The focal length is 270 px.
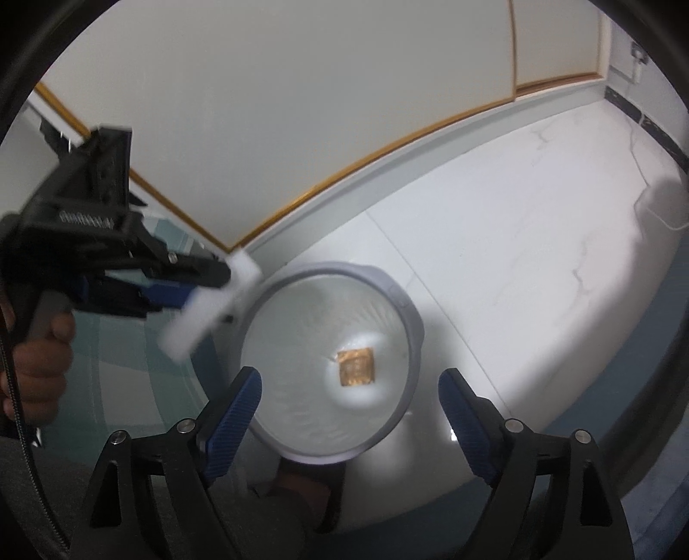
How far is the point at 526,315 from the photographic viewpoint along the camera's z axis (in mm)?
394

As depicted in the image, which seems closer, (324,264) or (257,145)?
(324,264)

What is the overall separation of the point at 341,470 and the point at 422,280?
0.374 m

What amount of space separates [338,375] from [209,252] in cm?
34.9

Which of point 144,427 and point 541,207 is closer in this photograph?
point 144,427

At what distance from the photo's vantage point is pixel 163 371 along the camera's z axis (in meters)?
0.275

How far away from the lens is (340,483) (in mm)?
383

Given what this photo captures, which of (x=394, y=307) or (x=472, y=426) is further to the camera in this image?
(x=394, y=307)

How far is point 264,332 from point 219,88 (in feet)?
1.101

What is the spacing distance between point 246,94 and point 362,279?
0.306 metres

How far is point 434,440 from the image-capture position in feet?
1.235

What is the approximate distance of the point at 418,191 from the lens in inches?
21.74

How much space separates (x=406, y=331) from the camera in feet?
0.748

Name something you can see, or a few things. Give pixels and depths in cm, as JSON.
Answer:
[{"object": "round white bin", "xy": [331, 370], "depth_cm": 45.0}, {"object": "brown snack wrapper", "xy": [355, 367], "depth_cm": 44.5}, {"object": "pale floor", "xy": [516, 267], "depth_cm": 42.8}, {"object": "grey waste bin", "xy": [404, 302], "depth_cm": 24.0}]

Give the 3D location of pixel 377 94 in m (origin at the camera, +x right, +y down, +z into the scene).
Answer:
(0.045, -0.344, 0.349)

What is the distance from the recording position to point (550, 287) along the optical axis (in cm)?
39.2

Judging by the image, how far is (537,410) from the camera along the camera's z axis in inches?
13.08

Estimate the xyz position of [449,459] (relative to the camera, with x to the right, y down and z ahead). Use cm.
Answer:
(16.1, 26.3, 35.5)
